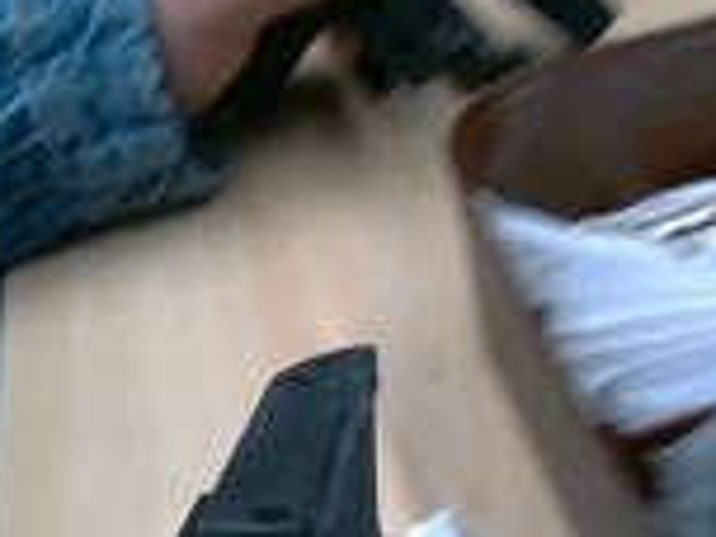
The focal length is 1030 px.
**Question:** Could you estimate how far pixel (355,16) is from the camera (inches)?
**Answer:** about 13.0 in

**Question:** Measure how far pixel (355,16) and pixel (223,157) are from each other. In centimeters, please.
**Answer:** about 7.6 cm

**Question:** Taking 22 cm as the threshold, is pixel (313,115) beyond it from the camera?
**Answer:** yep

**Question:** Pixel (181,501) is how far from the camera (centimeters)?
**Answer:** about 27.0 cm

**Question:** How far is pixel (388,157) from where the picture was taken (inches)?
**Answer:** about 14.6 in

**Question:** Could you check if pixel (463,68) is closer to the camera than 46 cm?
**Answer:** yep

